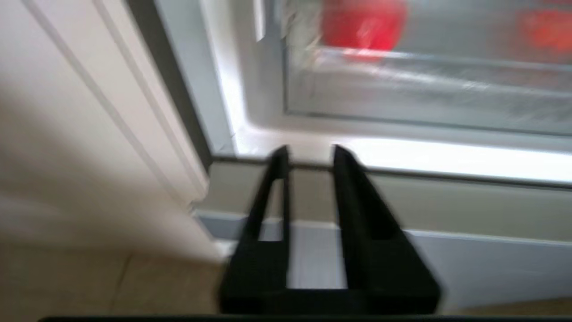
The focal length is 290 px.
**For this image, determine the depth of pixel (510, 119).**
0.288 m

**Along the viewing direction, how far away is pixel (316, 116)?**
0.282 m

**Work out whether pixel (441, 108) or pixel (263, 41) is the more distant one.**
pixel (441, 108)

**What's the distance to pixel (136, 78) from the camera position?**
0.256 m

